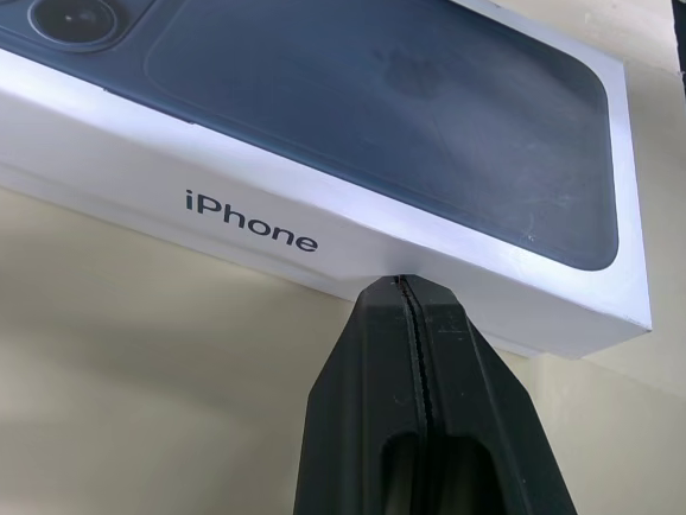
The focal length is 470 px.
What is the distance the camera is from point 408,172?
92mm

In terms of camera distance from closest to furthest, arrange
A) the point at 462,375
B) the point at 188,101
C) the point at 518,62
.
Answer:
1. the point at 462,375
2. the point at 188,101
3. the point at 518,62

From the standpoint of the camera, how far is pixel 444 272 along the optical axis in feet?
0.302

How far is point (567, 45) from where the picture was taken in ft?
0.436

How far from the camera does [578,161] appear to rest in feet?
0.360

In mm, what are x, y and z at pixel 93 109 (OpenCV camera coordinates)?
(-43, -26, 81)

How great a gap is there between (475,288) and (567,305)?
1.9 centimetres

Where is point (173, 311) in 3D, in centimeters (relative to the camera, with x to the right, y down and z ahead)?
(-4.0, 1.3, 11.3)

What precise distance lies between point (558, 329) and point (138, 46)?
0.105 meters

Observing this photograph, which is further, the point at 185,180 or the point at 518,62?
the point at 518,62

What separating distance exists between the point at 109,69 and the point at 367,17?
0.196ft

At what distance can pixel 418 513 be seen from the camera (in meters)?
0.062

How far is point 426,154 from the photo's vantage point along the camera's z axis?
3.78 inches

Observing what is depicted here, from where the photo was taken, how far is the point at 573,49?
0.133 meters

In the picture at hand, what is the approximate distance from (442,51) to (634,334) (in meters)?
0.080

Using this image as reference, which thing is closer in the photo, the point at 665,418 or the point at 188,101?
the point at 188,101

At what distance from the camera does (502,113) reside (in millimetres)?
109
